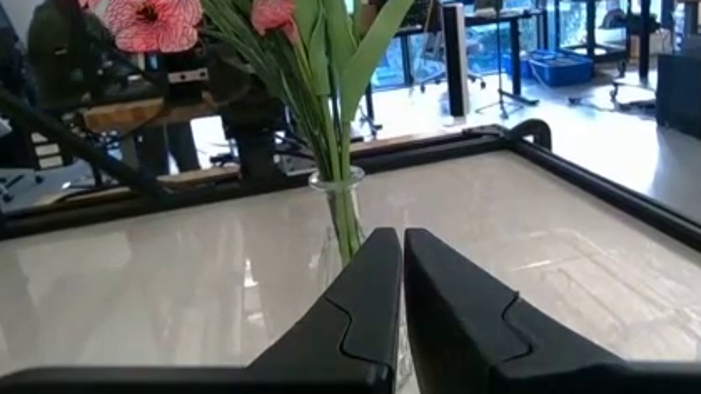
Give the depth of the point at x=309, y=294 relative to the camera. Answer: 49.4 cm.
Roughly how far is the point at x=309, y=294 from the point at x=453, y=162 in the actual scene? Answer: 38.6 cm.
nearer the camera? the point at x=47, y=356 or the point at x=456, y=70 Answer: The point at x=47, y=356.
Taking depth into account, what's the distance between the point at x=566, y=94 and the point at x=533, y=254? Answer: 438.7 cm.
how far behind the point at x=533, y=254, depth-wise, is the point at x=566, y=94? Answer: 396.6 cm.
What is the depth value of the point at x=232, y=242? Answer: 62.8 cm.
